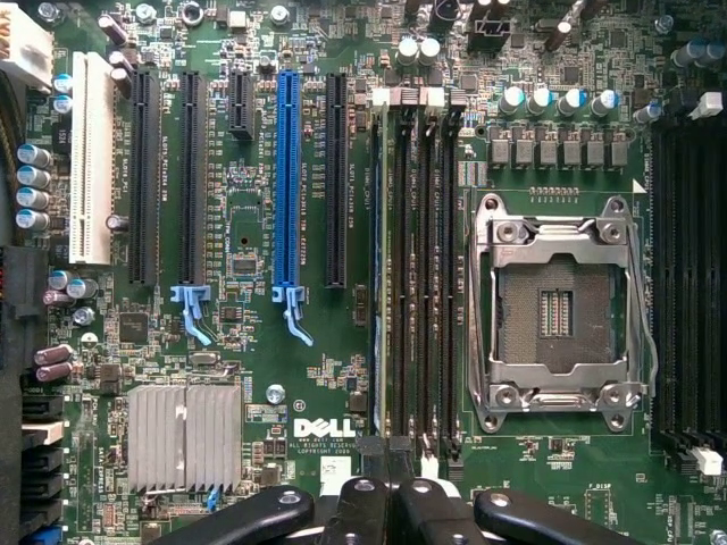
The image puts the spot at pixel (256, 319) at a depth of 19.5 centimetres.
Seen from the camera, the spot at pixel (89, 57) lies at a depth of 18.1 centimetres.
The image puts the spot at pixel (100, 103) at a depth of 18.5 centimetres.
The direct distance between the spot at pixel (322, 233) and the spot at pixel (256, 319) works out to 4.7 centimetres.
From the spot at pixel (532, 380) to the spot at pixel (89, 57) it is 22.8 centimetres.
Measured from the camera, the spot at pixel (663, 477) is 19.7 centimetres away.
